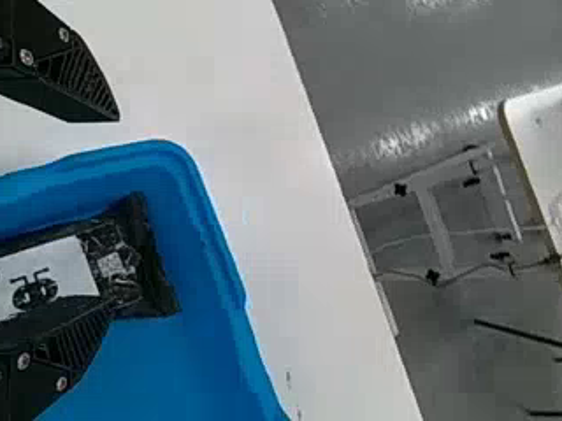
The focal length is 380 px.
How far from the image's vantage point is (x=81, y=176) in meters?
0.212

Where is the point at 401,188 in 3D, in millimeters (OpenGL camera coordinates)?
(344, 64, -1129)

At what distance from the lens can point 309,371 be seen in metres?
0.356

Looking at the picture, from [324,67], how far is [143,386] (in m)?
1.538

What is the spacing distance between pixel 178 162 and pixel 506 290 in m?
2.130

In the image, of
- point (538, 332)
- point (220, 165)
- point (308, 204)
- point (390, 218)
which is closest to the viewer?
point (220, 165)

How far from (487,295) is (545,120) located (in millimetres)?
1229

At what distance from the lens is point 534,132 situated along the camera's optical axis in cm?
84.0

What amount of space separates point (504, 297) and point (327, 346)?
191.7 centimetres

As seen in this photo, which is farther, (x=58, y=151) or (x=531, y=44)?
(x=531, y=44)

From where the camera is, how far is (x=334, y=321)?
38.1 centimetres

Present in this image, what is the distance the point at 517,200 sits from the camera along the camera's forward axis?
2.168 m

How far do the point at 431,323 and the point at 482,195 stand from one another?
764 mm

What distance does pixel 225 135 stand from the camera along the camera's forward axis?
13.78 inches

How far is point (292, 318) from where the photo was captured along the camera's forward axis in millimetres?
355

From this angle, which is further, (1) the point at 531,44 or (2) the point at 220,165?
(1) the point at 531,44

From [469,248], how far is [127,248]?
190.3 centimetres

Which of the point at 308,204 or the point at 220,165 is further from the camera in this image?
the point at 308,204

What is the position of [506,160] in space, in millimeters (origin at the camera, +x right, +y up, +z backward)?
(1232, 276, -2183)

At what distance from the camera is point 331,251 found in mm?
394

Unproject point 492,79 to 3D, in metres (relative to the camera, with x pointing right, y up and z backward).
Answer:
(1.223, 0.763, -2.300)

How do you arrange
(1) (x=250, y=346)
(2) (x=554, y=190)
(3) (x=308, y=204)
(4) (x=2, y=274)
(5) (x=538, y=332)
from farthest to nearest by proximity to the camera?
1. (5) (x=538, y=332)
2. (2) (x=554, y=190)
3. (3) (x=308, y=204)
4. (1) (x=250, y=346)
5. (4) (x=2, y=274)

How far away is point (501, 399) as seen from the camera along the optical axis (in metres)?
1.788
